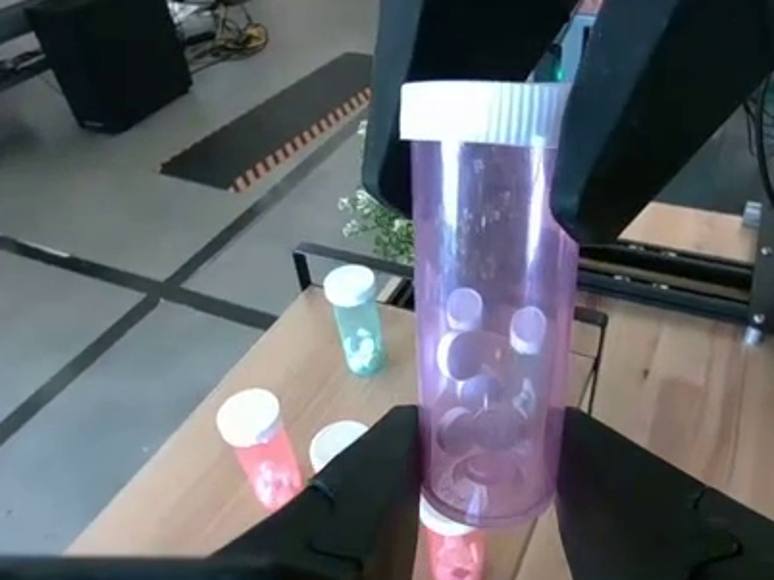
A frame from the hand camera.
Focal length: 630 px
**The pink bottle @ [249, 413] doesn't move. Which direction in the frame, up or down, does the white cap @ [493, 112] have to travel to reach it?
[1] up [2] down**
2

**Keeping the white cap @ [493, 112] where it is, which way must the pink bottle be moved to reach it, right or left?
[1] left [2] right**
2

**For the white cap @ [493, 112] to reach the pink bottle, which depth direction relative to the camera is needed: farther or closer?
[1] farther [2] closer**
1

